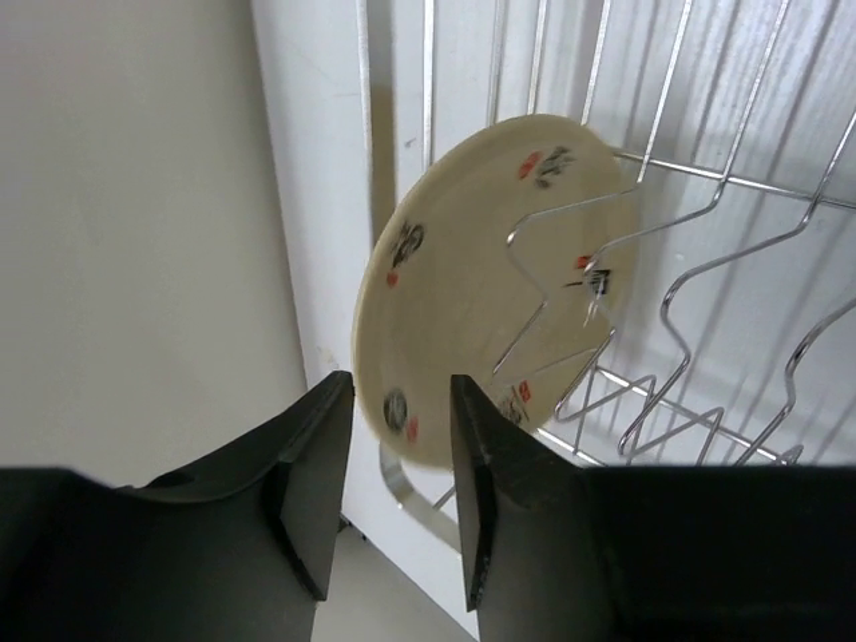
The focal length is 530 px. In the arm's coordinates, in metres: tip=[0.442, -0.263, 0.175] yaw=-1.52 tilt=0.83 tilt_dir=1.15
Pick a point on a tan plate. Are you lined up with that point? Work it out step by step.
Tan plate: at (444, 301)
Going straight down, the gripper lands at: (630, 244)
Error right in the image: about -0.033 m
Error up in the image: about -0.008 m
Image right, in the arm's axes = (cos(yaw), sin(yaw)) = (cos(-1.52), sin(-1.52)) = (0.051, -0.999)
Image up, in the arm's axes = (-sin(yaw), cos(yaw)) = (0.999, 0.051)
Move = error right * image right + error up * image up = -0.033 * (0.051, -0.999) + (-0.008) * (0.999, 0.051) = (-0.010, 0.033) m
Target = tip + move = (0.442, -0.263) + (-0.010, 0.033) = (0.432, -0.230) m
Length of the move = sqrt((-0.010)^2 + 0.033^2) = 0.034 m
Lined up (within 0.02 m)? 0.034 >= 0.02, so no
